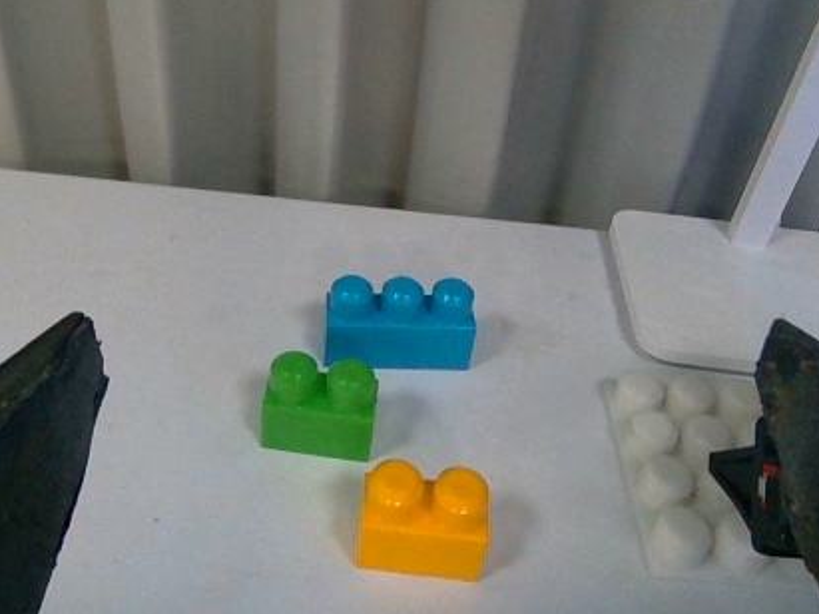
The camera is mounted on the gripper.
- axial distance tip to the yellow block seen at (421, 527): 6.7 inches.
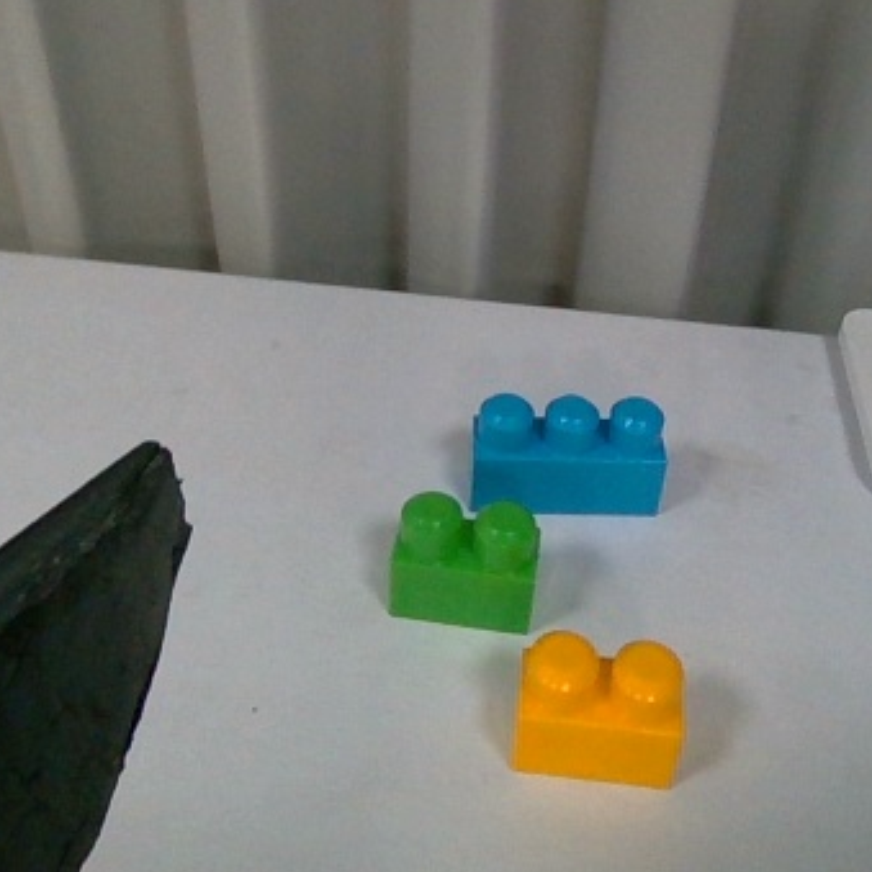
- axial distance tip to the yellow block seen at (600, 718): 6.7 inches.
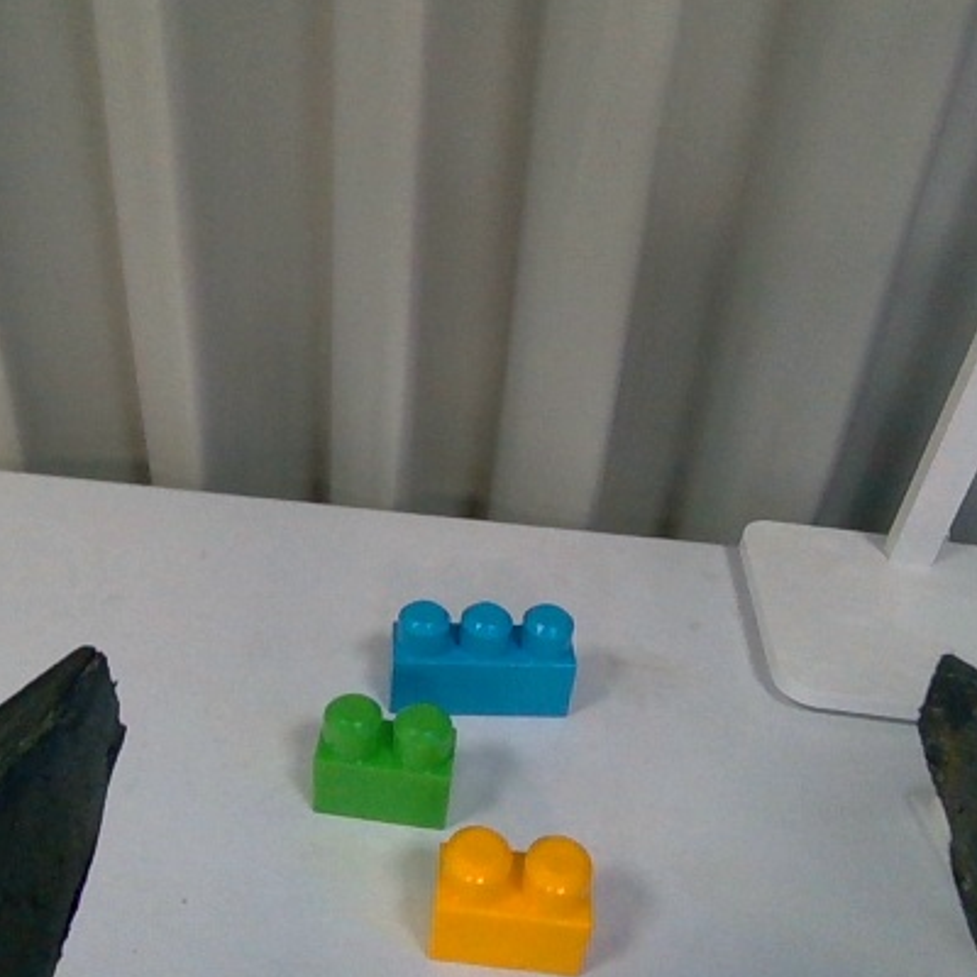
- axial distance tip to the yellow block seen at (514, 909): 6.7 inches.
